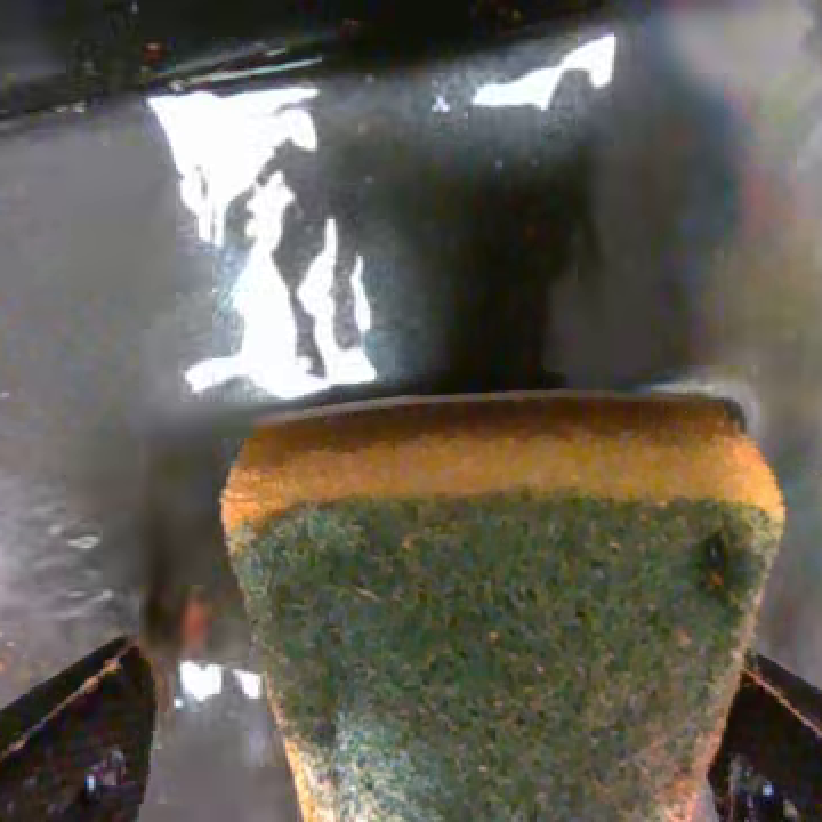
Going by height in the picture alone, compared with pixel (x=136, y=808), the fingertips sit higher.
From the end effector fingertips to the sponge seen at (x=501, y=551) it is 4 centimeters.
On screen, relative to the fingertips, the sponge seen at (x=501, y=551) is higher.
